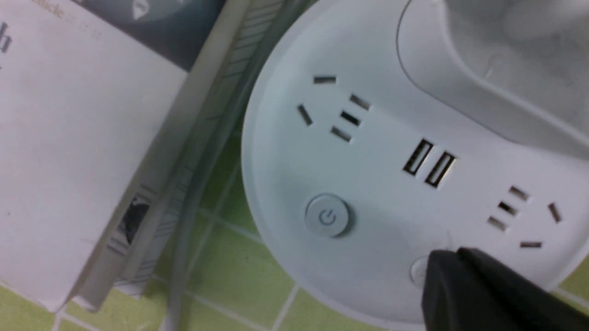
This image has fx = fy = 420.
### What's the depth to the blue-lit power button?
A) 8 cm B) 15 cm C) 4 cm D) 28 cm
B)

